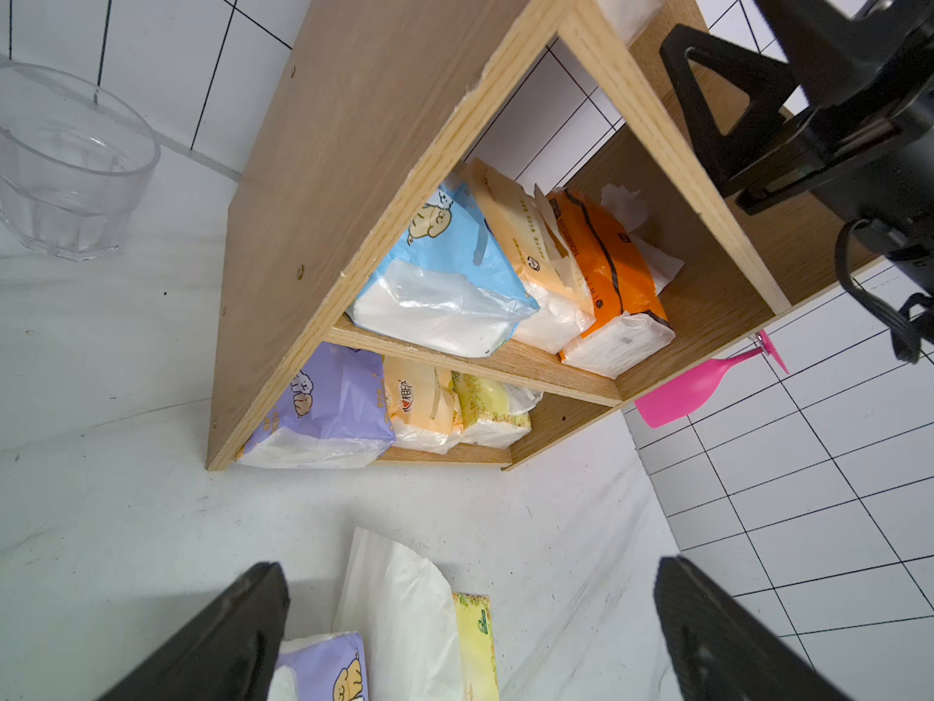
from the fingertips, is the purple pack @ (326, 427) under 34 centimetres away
yes
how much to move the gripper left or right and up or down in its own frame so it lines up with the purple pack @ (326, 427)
left by 9.1 centimetres and down by 7.9 centimetres
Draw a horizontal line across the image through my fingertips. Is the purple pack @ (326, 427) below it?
no
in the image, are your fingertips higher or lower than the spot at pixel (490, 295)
lower
